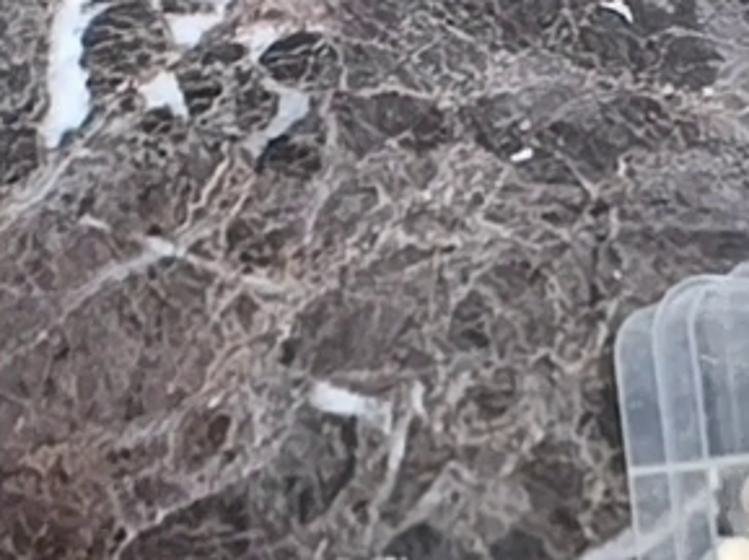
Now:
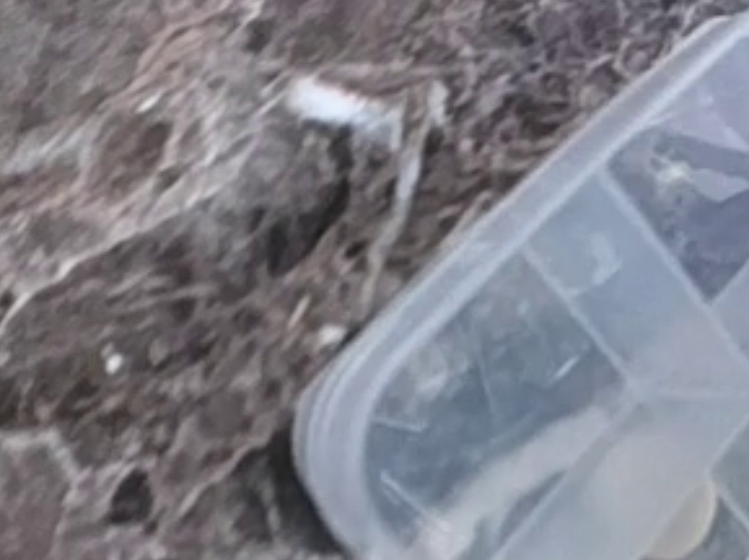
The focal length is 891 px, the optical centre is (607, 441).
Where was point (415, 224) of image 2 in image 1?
[402, 486]
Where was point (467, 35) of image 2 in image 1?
[439, 343]
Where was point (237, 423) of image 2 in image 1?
out of view
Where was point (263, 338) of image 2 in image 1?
out of view
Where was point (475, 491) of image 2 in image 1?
out of view
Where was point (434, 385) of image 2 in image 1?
out of view
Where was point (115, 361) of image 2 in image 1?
out of view
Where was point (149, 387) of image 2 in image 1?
out of view
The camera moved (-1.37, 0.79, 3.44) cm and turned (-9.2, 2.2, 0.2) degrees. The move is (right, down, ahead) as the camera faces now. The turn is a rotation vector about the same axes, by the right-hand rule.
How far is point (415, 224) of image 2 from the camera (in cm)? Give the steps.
Match in image 1: (402, 486)
Lens distortion: too large to triangulate
Estimated depth ≈ 8.0 cm
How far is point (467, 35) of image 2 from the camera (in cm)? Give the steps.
Match in image 1: (439, 343)
Lens distortion: too large to triangulate
Estimated depth ≈ 8.1 cm
